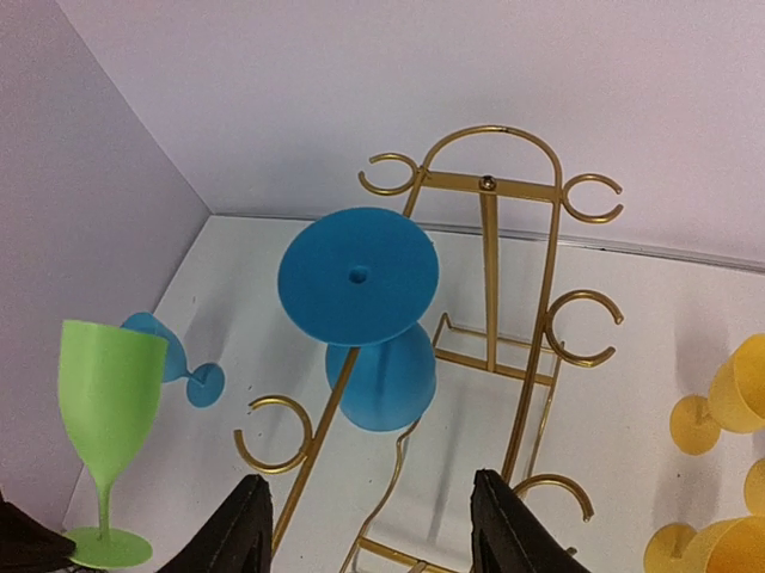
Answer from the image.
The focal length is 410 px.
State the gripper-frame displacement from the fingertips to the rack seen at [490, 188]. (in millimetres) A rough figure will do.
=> 64 mm right / 43 mm up / 149 mm forward
